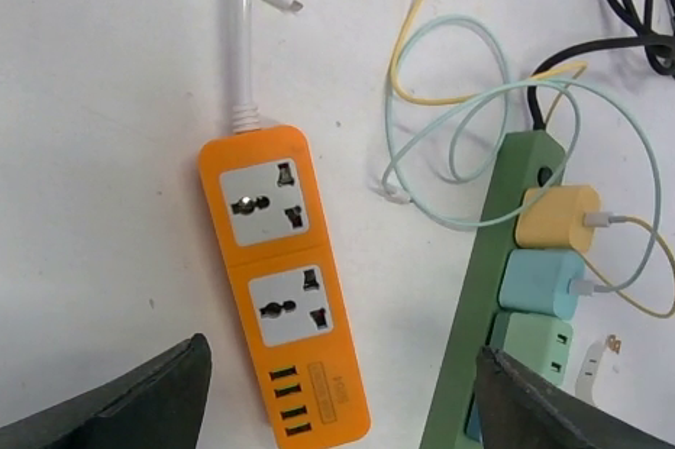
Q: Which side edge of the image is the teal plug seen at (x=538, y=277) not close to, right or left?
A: left
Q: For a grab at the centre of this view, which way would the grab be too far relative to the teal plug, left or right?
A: left
